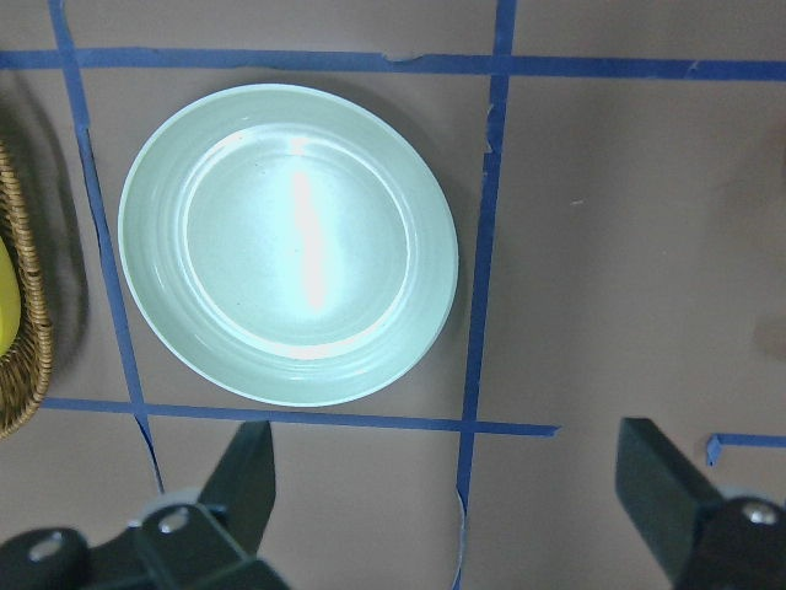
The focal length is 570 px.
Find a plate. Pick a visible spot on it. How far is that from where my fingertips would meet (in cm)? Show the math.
Where the fingertips would meet: pixel (443, 432), depth ≈ 15.9 cm
Plate: pixel (290, 252), depth ≈ 35.0 cm
Ahead = object depth - fingertip depth = 35.0 - 15.9 = 19.1 cm
Right of the fingertips ≈ -8.0 cm
Down from the fingertips ≈ -6.3 cm
Distance = √(ahead² + right² + down²) = √(19.1² + (-8.0)² + (-6.3)²) = 21.6 cm
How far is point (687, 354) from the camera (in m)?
0.368
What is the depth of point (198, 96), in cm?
32.0
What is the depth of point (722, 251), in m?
0.338
